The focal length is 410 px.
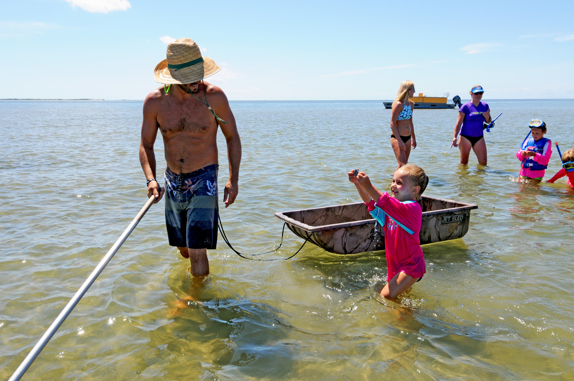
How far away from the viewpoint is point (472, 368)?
10.1ft

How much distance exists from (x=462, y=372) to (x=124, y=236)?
270 cm

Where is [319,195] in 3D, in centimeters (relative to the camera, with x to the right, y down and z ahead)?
(67, 11, 849)

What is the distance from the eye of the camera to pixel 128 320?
3.82m

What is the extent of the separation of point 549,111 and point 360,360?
247 feet

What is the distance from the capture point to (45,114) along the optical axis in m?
52.7

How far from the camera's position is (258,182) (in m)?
9.88

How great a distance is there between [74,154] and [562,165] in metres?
14.6

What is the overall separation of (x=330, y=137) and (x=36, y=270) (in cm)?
1818

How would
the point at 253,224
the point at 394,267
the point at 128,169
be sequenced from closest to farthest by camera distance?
the point at 394,267 → the point at 253,224 → the point at 128,169

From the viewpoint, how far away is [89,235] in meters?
6.08

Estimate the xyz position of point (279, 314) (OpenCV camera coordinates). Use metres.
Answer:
(-0.08, 1.21, 3.96)

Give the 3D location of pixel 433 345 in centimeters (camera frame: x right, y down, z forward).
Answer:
(121, 129, 337)

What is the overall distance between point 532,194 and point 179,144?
7.70m

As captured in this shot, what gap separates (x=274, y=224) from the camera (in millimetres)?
6824

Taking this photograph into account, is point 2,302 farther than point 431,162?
No

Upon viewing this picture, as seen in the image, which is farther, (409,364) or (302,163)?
(302,163)

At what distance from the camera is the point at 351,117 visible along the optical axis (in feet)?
161

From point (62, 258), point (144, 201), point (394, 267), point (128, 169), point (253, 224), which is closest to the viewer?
point (394, 267)

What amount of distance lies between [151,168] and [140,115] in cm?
5832

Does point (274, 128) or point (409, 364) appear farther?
point (274, 128)

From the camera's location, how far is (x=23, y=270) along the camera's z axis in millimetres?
4836

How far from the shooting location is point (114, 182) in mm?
9727
